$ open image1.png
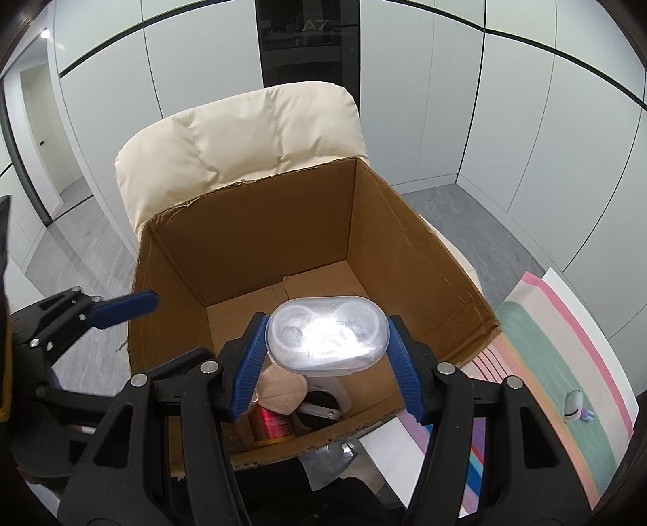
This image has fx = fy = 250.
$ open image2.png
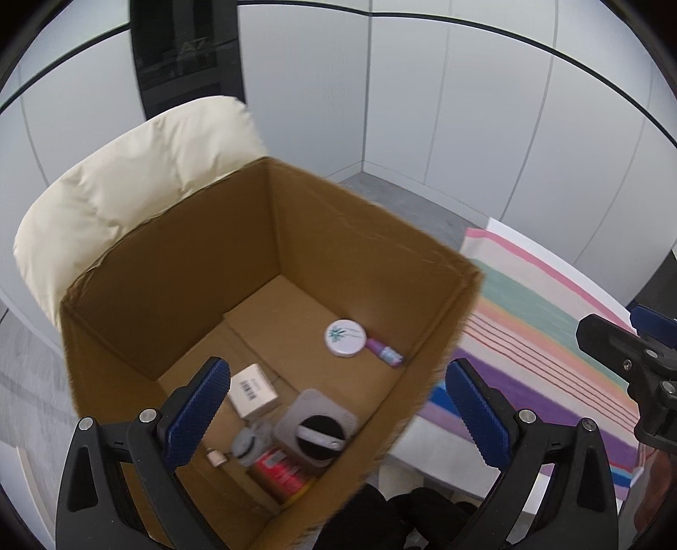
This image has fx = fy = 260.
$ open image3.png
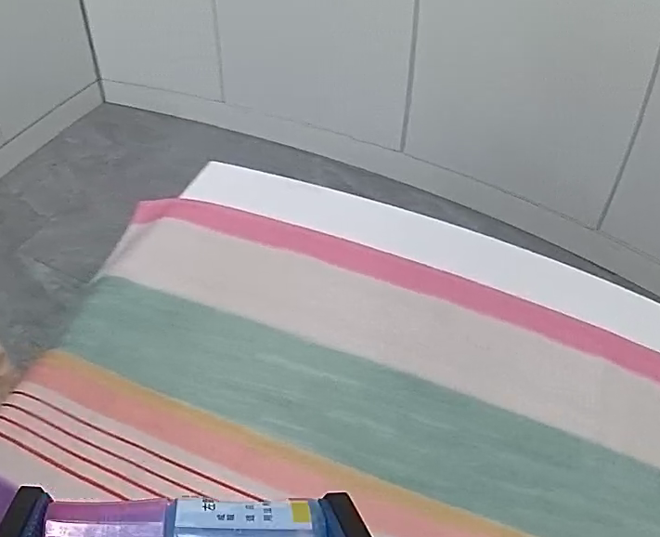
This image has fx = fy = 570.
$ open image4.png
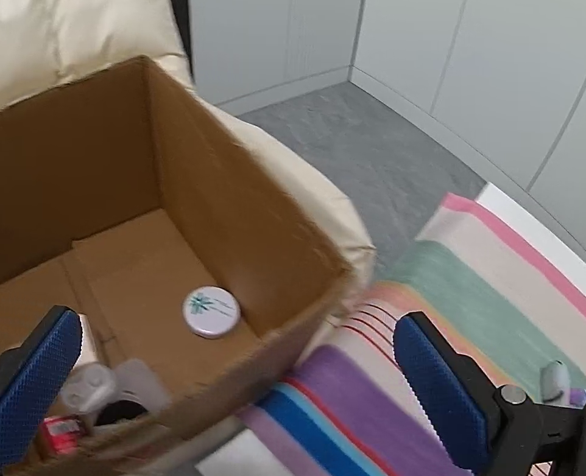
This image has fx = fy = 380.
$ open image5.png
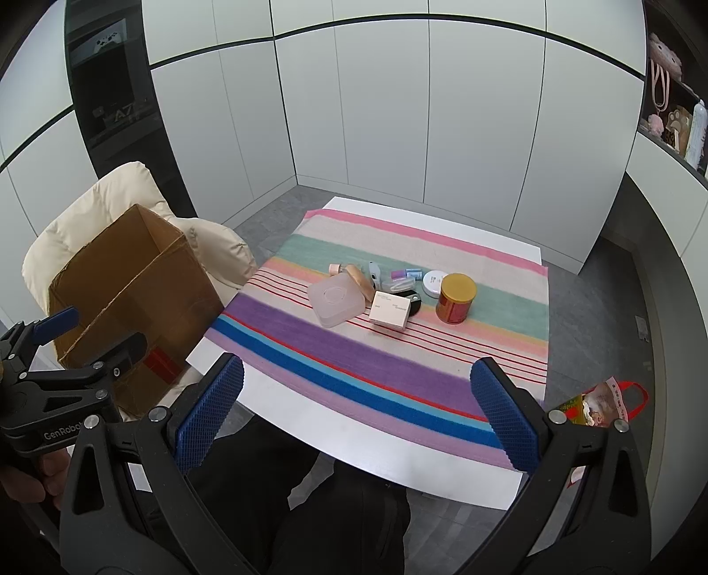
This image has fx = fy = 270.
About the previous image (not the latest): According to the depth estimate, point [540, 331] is 0.376 metres from the camera.
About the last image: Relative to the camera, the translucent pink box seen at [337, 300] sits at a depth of 0.433 metres.
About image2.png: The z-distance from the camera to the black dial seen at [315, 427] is 0.258 metres.
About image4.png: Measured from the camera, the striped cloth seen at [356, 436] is 0.296 metres away.
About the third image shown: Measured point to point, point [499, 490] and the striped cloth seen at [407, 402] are 0.089 metres apart.
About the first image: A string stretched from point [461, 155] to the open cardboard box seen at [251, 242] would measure 1.445 metres.
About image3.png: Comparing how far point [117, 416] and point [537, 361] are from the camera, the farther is point [537, 361].
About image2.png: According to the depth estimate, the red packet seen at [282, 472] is 0.214 metres from the camera.
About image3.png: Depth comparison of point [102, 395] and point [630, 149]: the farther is point [630, 149].
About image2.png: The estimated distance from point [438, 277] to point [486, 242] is 0.327 metres.
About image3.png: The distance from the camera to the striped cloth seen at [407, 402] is 0.389 metres.
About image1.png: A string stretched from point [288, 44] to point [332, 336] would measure 0.917 metres.
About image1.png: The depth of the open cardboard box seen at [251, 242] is 0.349 metres.
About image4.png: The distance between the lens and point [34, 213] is 0.326 metres.
